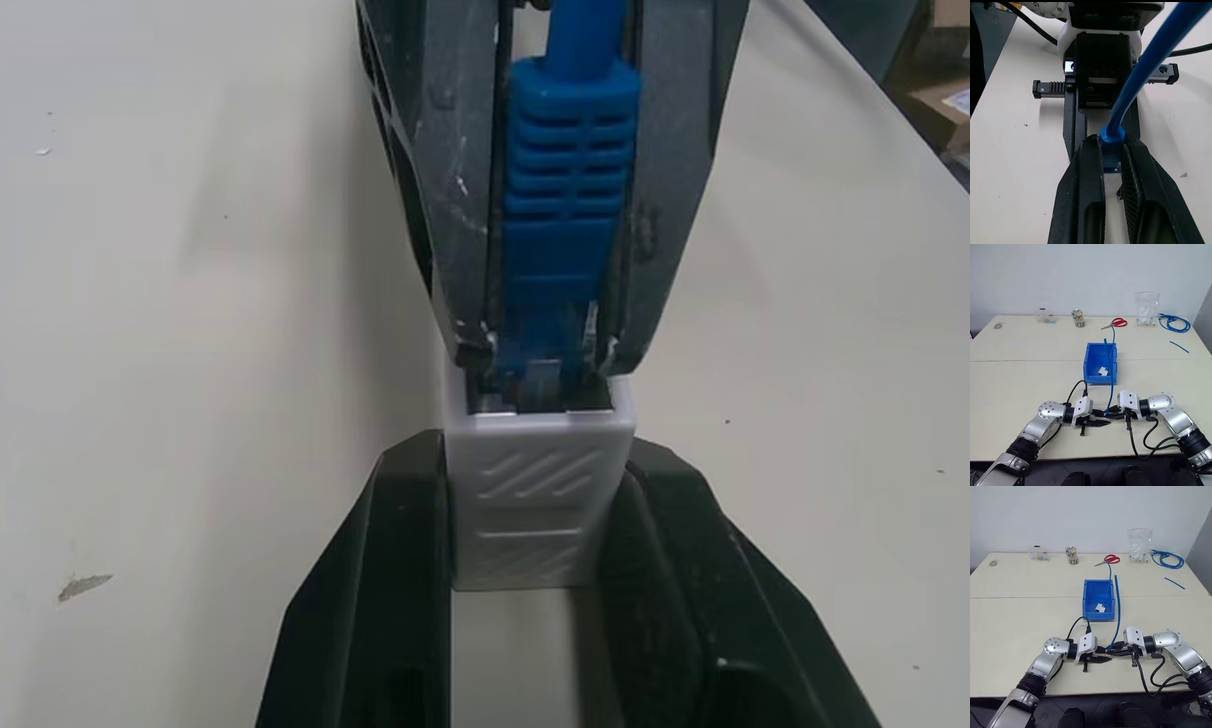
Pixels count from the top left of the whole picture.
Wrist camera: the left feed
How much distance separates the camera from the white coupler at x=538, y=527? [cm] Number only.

8.5

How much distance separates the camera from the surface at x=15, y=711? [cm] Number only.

8.7

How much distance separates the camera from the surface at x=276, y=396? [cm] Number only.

11.9

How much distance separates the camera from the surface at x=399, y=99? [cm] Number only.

6.6

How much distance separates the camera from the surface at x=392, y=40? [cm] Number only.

6.8

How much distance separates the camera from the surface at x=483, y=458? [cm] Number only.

7.6

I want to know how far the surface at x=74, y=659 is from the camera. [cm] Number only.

9.1

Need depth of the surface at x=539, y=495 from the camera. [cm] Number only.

8.0

